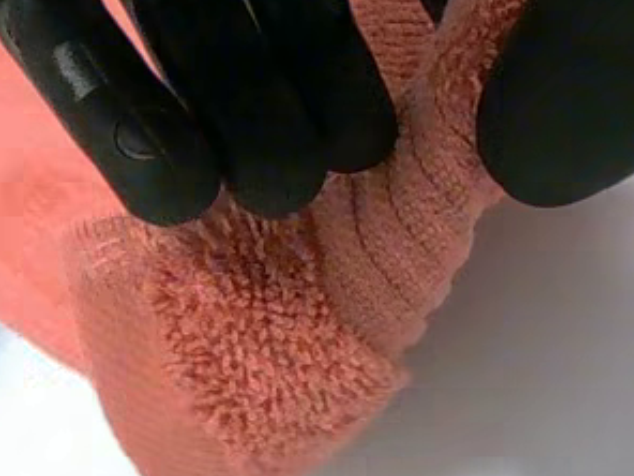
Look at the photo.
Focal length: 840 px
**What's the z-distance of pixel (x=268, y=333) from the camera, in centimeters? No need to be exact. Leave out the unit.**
15

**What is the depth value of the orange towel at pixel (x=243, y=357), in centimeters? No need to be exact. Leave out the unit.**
15

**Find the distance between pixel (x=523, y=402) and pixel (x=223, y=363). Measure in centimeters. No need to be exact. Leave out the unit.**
6

